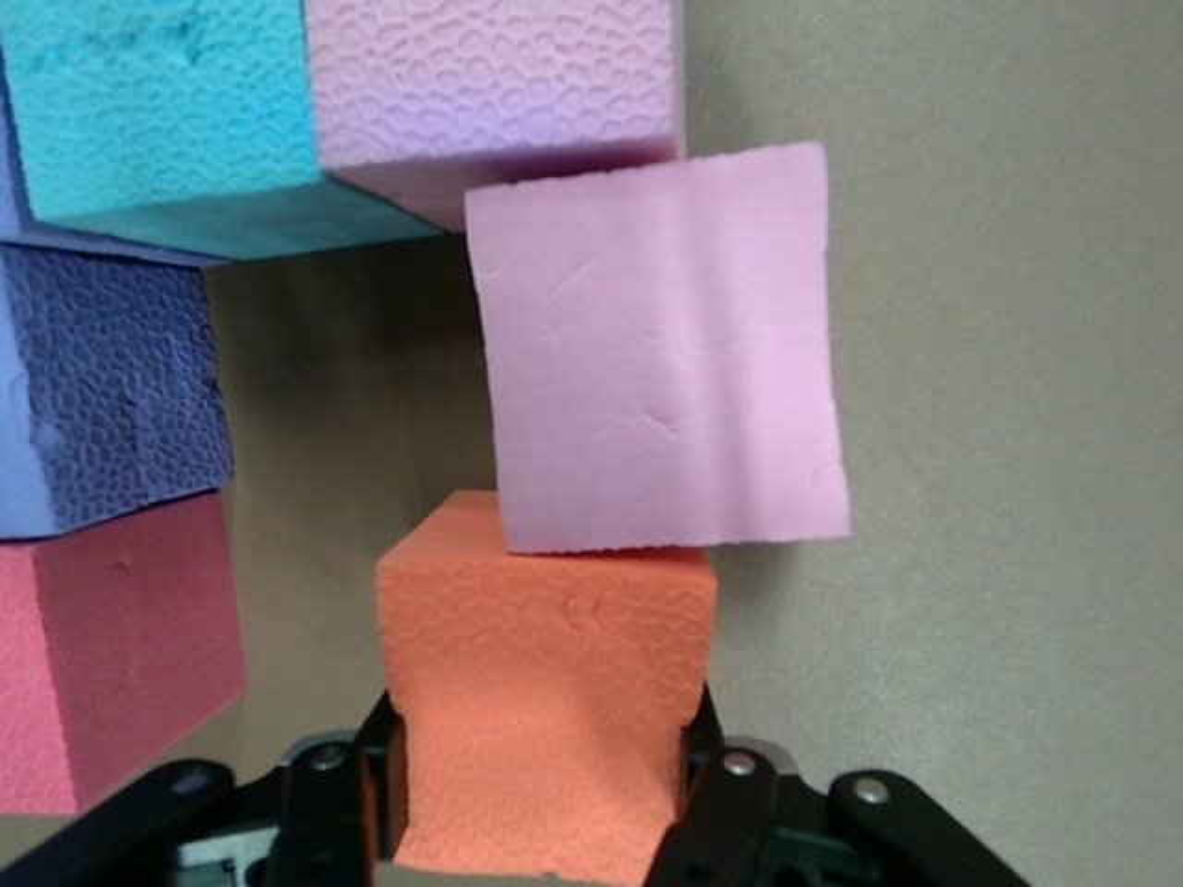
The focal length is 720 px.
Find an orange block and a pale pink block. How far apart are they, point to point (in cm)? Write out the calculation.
Orange block: pixel (548, 675), depth ≈ 12.5 cm
Pale pink block: pixel (655, 294), depth ≈ 11.5 cm
Gap across the image ≈ 6.7 cm
Depth gap = 12.5 − 11.5 = 1.0 cm
Total distance = √(gap across the image² + depth gap²) = √(6.7² + 1.0²) = 6.8 cm
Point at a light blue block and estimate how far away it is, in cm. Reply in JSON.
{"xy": [161, 111], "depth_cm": 12.4}
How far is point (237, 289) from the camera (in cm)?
19.1
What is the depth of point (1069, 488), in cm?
16.4
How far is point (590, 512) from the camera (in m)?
0.121
